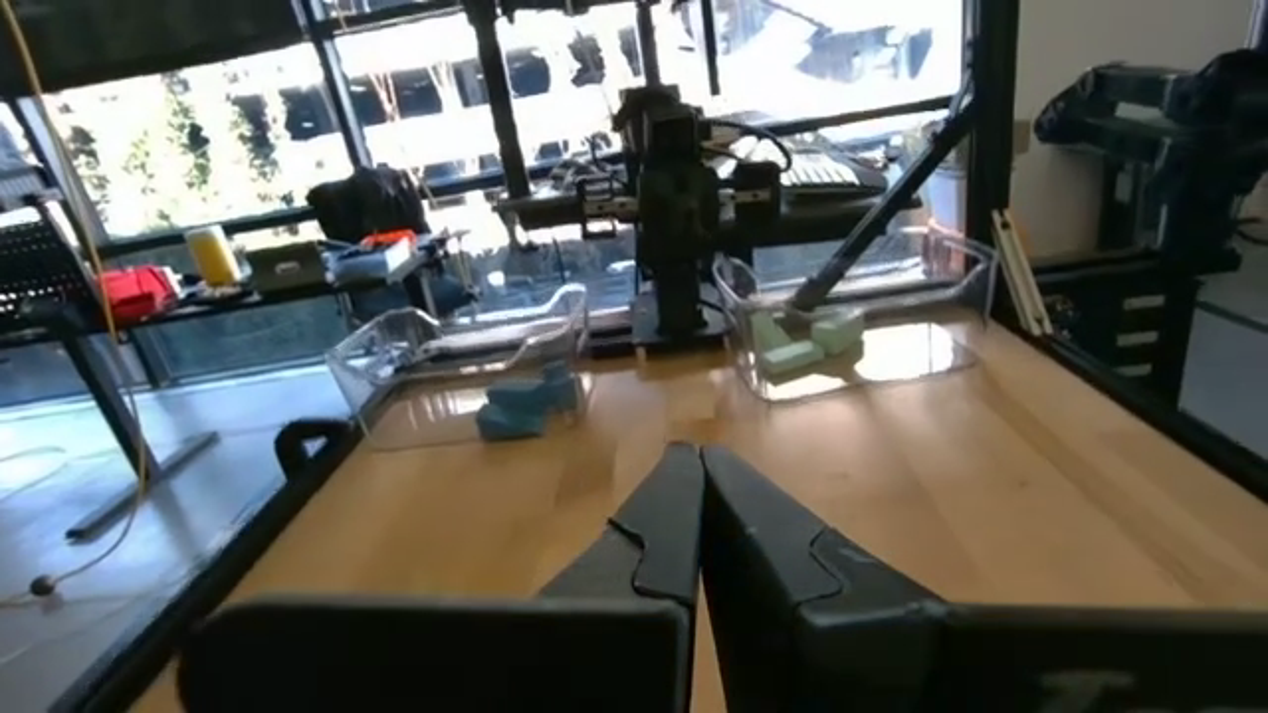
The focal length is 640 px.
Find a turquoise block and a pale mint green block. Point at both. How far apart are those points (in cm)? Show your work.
Turquoise block: at (504, 424), depth ~ 63.5 cm
Pale mint green block: at (795, 355), depth ~ 66.4 cm
Gap in the image plane ~ 30.3 cm
Depth gap = 66.4 - 63.5 = 2.9 cm
Straight-line distance = sqrt(gap in the image plane**2 + depth gap**2) = sqrt(30.3**2 + 2.9**2) = 30.4 cm
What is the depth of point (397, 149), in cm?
277.2
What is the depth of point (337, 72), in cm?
265.4
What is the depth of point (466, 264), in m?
2.436
